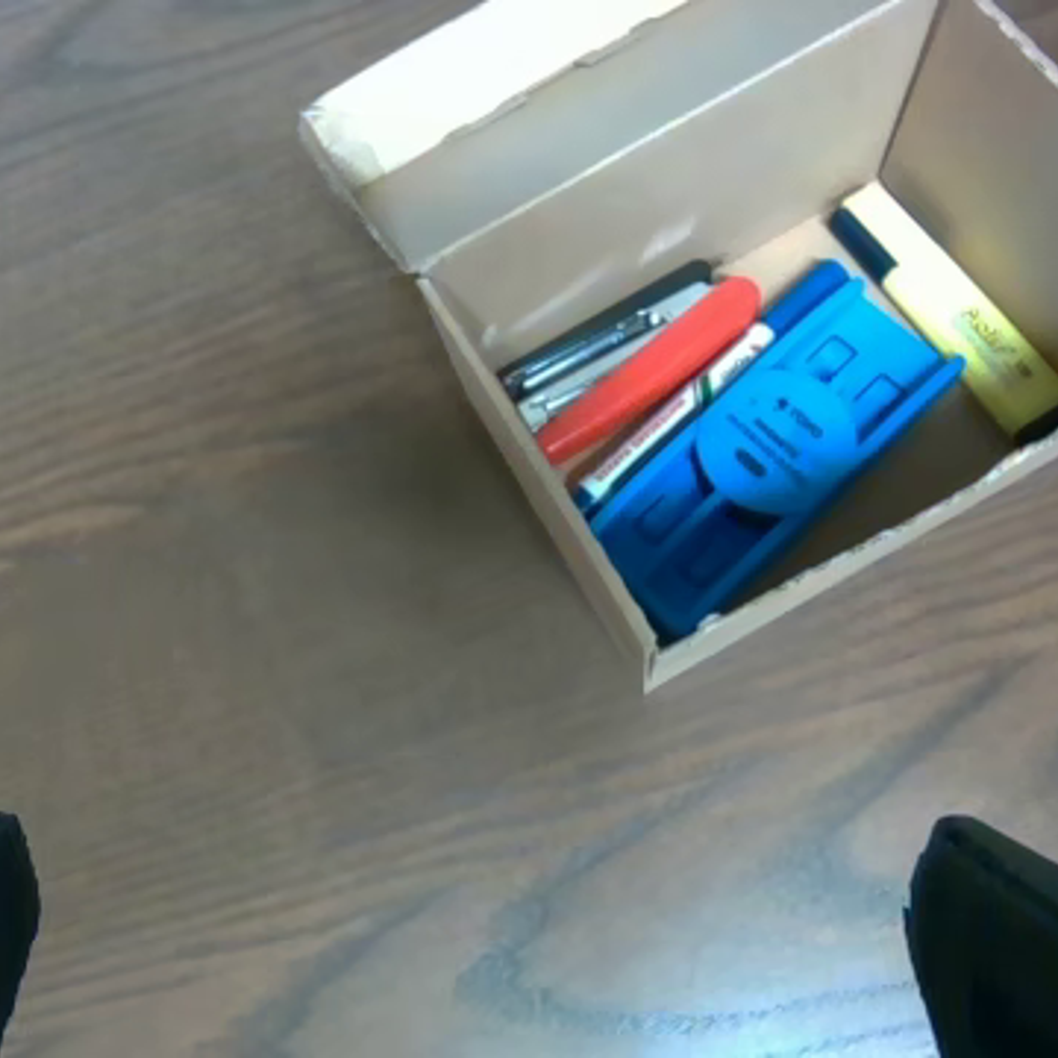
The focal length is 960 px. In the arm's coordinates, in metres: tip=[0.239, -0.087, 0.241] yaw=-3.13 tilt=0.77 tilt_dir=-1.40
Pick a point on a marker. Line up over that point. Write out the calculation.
Marker: at (721, 318)
Going straight down, the gripper lands at: (571, 841)
Error right in the picture ≈ 0.062 m
Error up in the picture ≈ 0.189 m
Picture right, in the arm's axes = (cos(yaw), sin(yaw)) = (cos(-3.13), sin(-3.13)) = (-1.000, -0.012)
Picture up, in the arm's axes = (-sin(yaw), cos(yaw)) = (0.012, -1.000)
Move = error right × picture right + error up × picture up = 0.062 × (-1.000, -0.012) + 0.189 × (0.012, -1.000) = (-0.060, -0.190) m
Goal = tip + move = (0.239, -0.087) + (-0.060, -0.190) = (0.179, -0.277) m
Distance to move = √((-0.060)² + (-0.190)²) = 0.199 m
Lined up before the move (within 0.02 m)? 0.199 ≥ 0.02, so no
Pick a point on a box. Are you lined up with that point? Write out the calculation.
Box: at (615, 186)
Going straight down, the gripper lands at: (571, 841)
Error right in the picture ≈ 0.023 m
Error up in the picture ≈ 0.196 m
Picture right, in the arm's axes = (cos(yaw), sin(yaw)) = (cos(-3.13), sin(-3.13)) = (-1.000, -0.012)
Picture up, in the arm's axes = (-sin(yaw), cos(yaw)) = (0.012, -1.000)
Move = error right × picture right + error up × picture up = 0.023 × (-1.000, -0.012) + 0.196 × (0.012, -1.000) = (-0.021, -0.196) m
Goal = tip + move = (0.239, -0.087) + (-0.021, -0.196) = (0.218, -0.283) m
Distance to move = √((-0.021)² + (-0.196)²) = 0.197 m
Lined up (within 0.02 m)? 0.197 ≥ 0.02, so no
